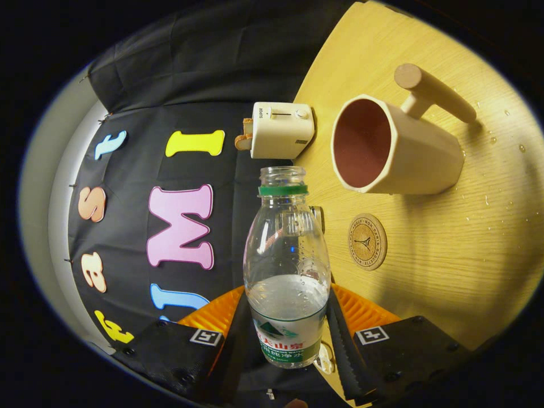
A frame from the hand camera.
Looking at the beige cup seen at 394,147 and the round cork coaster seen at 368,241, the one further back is the round cork coaster.
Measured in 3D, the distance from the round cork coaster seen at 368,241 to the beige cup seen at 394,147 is 21.0 centimeters.
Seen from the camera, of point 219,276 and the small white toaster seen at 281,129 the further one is point 219,276.
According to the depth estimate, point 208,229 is 65.1 centimeters from the camera.
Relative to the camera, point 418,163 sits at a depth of 10.0 centimeters.
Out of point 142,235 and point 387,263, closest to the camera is point 387,263.
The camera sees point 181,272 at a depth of 59.2 centimeters.
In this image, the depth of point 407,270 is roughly 17.7 centimeters.
